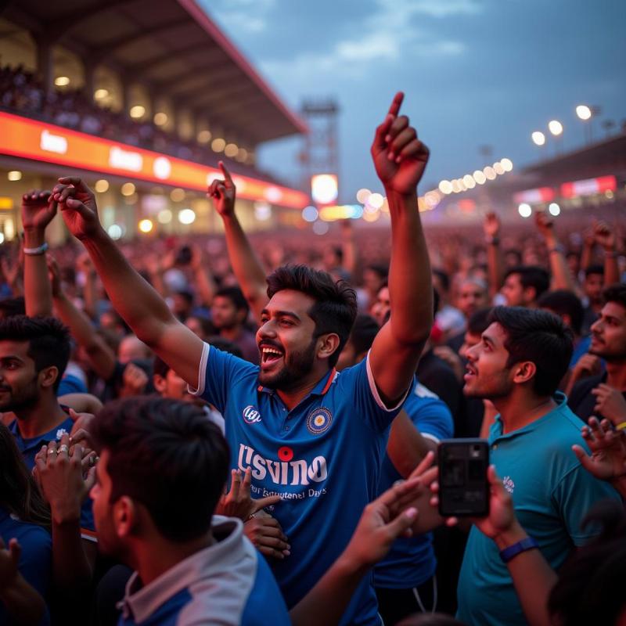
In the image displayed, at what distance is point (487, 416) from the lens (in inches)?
153

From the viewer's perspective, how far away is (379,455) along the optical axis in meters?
2.35

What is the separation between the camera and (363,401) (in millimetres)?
2244

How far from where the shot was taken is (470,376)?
2965mm

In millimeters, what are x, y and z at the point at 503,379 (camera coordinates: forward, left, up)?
(2846, -826, -287)

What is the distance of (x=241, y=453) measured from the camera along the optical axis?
2.37 m

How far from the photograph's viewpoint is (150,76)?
2850 centimetres

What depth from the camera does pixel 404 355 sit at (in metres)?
2.09

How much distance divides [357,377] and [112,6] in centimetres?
2024

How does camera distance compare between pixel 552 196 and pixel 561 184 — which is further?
pixel 552 196

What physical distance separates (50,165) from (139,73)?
19486 millimetres

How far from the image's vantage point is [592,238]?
7195mm

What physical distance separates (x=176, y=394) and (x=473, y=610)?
225cm

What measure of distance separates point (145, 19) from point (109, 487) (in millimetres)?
22883

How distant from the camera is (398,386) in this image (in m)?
2.12

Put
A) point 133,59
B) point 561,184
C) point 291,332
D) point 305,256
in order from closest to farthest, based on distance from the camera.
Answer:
point 291,332 < point 305,256 < point 133,59 < point 561,184

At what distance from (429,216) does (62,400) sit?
78050 millimetres

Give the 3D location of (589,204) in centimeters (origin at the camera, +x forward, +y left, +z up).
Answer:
(2586, -1090, 427)

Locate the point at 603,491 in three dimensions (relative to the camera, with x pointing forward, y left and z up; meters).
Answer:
(2.30, -1.02, -0.62)

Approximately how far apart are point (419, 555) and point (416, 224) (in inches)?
66.6

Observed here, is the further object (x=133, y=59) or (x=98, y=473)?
(x=133, y=59)

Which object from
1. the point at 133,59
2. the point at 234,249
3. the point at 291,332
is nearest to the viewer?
the point at 291,332
